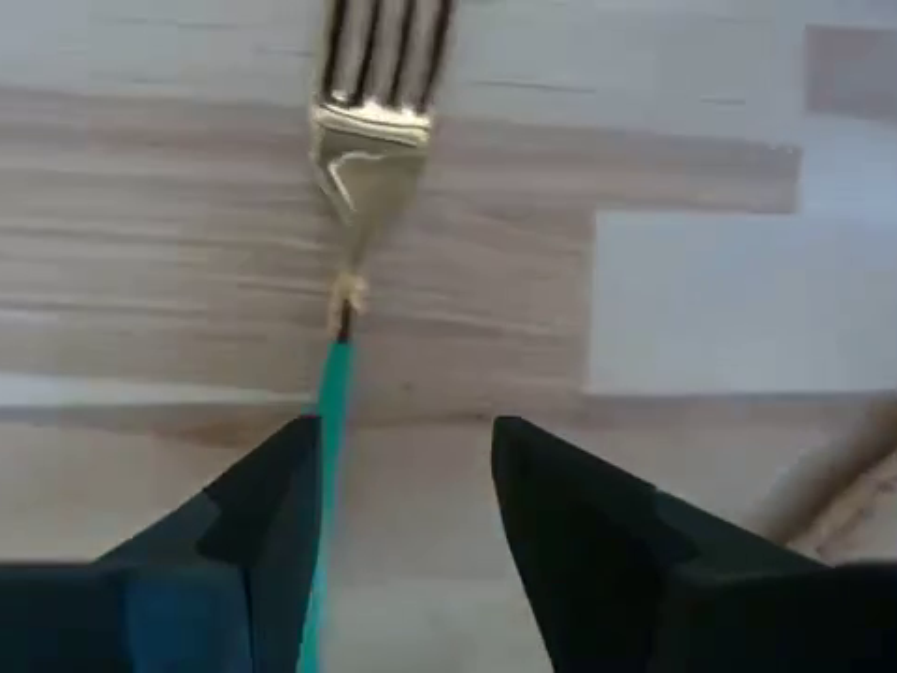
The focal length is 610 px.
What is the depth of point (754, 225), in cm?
13.9
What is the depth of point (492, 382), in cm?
13.4
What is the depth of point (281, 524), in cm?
6.8
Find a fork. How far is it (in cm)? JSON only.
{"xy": [376, 109], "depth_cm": 12.6}
